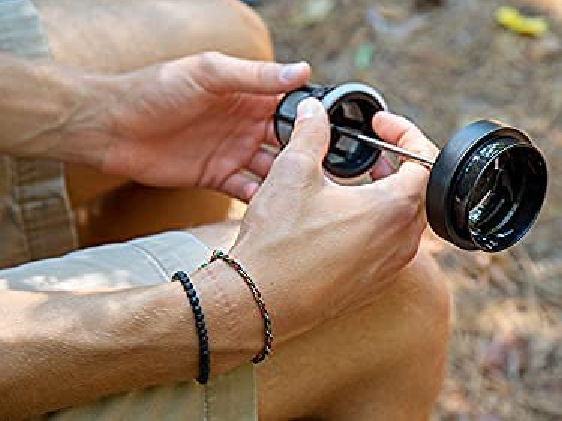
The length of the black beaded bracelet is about 6.3 centimeters.
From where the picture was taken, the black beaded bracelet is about 94.4 centimeters away.
